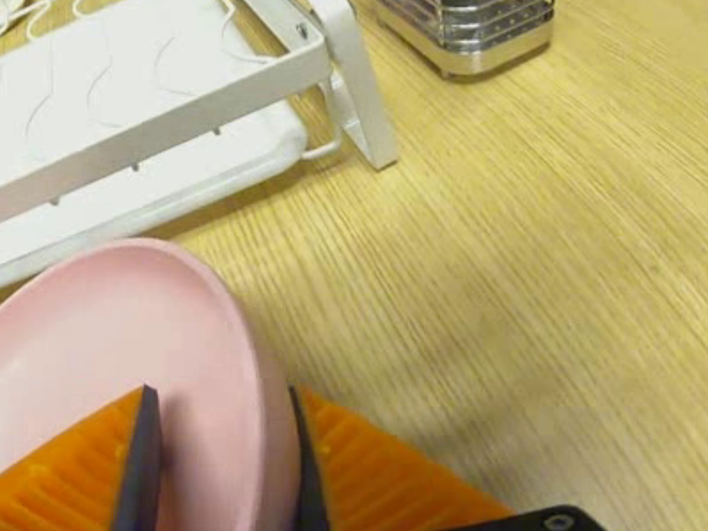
Question: Please tell me the depth of pixel (57, 89) as seen from the camera. Round it.
Answer: 33 cm

Question: Which is at a greater distance from the camera, pixel (653, 370) or pixel (100, 228)?
Answer: pixel (100, 228)

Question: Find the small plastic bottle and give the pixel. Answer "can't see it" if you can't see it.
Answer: can't see it

